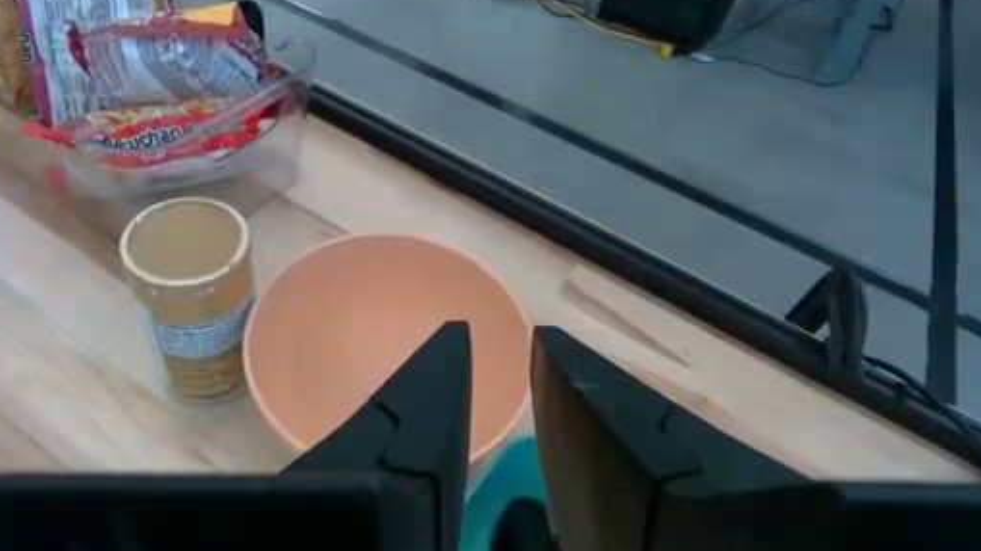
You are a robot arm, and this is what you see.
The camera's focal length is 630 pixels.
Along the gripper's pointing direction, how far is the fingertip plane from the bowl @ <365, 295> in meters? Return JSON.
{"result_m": 0.253}
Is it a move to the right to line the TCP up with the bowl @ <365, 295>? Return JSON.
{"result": false}
